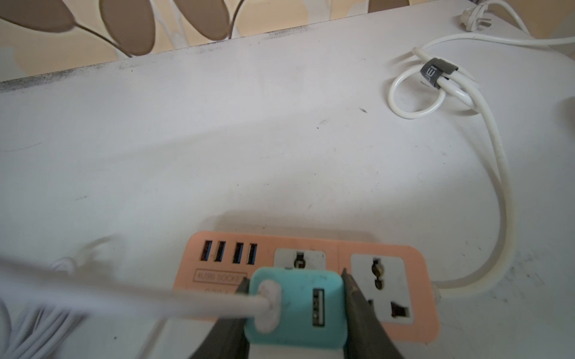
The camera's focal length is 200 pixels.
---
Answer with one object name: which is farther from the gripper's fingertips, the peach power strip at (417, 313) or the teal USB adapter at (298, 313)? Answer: peach power strip
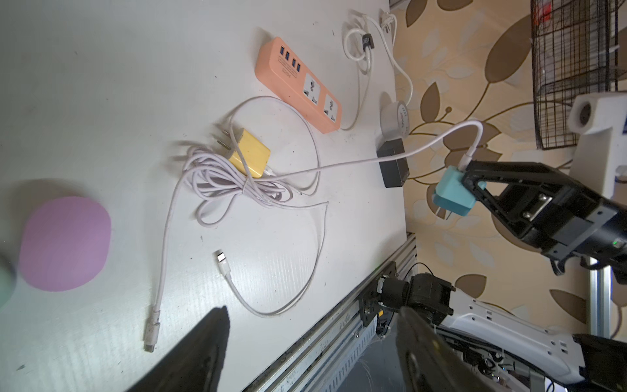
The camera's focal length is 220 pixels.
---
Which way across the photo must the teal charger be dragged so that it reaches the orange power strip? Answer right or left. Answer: left
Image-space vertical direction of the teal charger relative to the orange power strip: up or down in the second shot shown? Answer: down
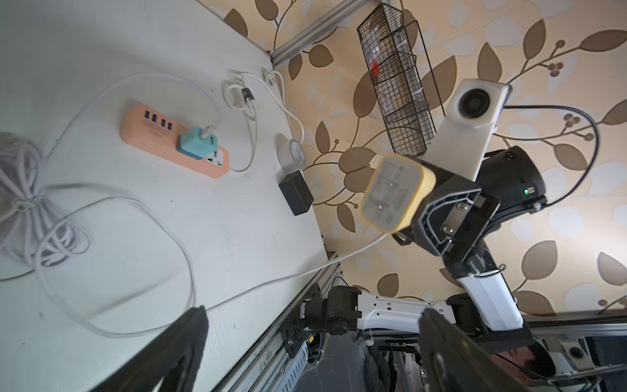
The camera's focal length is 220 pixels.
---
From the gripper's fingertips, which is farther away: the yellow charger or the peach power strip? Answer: peach power strip
